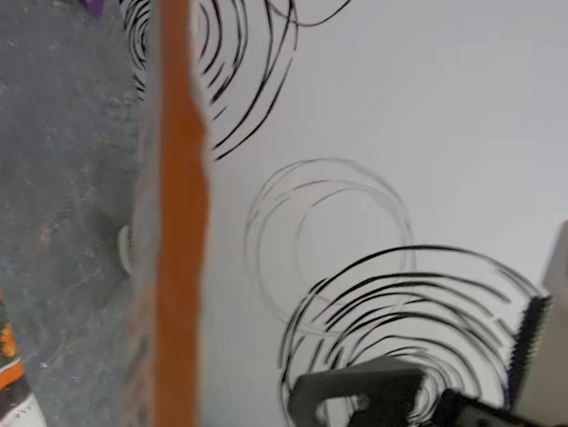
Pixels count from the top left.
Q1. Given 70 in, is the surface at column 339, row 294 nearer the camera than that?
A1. Yes.

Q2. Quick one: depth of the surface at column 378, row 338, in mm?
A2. Roughly 672 mm.

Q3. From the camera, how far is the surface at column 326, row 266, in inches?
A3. Roughly 26.3 in.

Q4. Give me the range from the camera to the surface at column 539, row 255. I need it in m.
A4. Roughly 0.644 m.

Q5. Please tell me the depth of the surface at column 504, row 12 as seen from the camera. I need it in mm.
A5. Roughly 625 mm.

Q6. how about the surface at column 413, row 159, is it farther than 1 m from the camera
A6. No.

